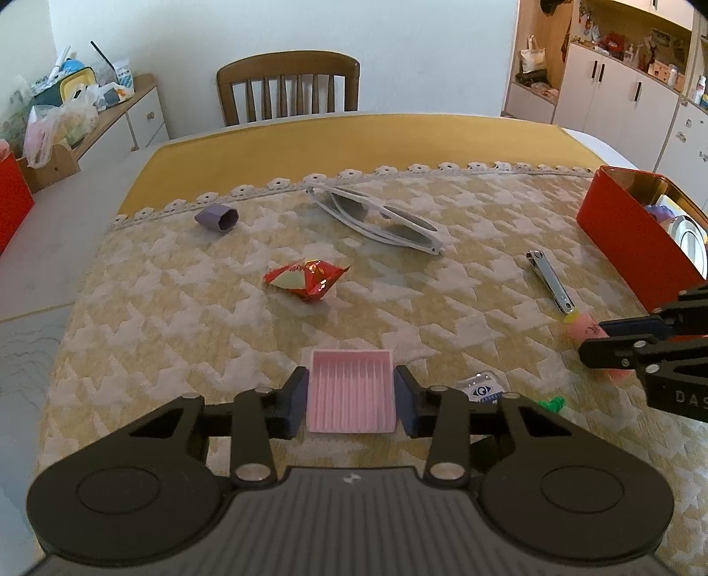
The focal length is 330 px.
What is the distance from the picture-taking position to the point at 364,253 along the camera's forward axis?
0.230 metres

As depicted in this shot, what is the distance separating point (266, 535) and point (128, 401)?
160 millimetres

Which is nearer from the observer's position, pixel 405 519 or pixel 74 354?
pixel 405 519

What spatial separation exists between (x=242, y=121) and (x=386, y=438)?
1089mm

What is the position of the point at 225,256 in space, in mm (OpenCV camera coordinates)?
(-92, -29, 228)

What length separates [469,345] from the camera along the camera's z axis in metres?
0.181

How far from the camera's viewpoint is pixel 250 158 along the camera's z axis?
1.083 feet

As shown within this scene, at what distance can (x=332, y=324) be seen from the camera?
0.626ft

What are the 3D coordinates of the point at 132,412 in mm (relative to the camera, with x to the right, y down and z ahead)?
(-123, 66, 148)

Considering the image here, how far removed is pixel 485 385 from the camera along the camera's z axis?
0.495 feet

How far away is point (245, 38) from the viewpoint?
29.10 inches

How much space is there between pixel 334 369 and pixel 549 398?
122mm

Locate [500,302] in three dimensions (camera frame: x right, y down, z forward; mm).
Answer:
(97, 4, 201)

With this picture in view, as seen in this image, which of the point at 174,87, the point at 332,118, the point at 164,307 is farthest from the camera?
the point at 174,87

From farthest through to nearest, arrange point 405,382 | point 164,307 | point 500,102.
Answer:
1. point 500,102
2. point 164,307
3. point 405,382

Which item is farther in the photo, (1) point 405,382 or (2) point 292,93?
(2) point 292,93

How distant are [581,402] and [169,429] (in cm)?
20.2

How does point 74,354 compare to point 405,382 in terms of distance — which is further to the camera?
point 74,354

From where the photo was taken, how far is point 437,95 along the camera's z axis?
103.1 cm

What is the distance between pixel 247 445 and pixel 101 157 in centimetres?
68.3

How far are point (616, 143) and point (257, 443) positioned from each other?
2461mm

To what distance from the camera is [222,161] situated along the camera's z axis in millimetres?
330

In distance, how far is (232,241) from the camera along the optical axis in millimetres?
239
